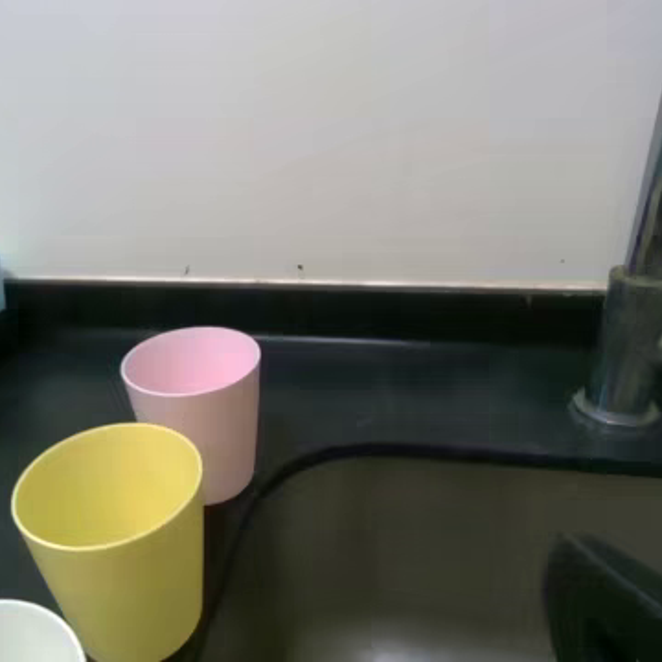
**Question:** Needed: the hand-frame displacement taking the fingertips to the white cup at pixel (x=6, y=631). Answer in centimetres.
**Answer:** Left: 10.9 centimeters / down: 16.1 centimeters / forward: 9.7 centimeters.

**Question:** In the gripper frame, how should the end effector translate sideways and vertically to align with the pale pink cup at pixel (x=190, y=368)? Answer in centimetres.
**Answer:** Left: 4.0 centimeters / down: 10.8 centimeters.

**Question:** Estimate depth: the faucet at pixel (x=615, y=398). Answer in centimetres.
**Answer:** About 37.2 centimeters.

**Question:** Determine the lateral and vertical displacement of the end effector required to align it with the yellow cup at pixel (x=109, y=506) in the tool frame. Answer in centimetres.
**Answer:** Left: 6.8 centimeters / down: 12.4 centimeters.

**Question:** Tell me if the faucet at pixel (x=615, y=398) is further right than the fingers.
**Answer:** Yes.

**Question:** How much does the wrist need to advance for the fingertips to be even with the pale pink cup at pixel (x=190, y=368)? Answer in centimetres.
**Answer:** About 23.2 centimeters.

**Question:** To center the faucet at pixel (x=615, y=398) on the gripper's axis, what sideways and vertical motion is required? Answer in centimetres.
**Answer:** Right: 22.2 centimeters / down: 13.4 centimeters.

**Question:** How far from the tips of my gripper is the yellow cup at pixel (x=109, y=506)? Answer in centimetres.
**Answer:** About 19.7 centimeters.

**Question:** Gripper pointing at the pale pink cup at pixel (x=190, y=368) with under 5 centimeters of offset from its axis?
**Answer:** No.

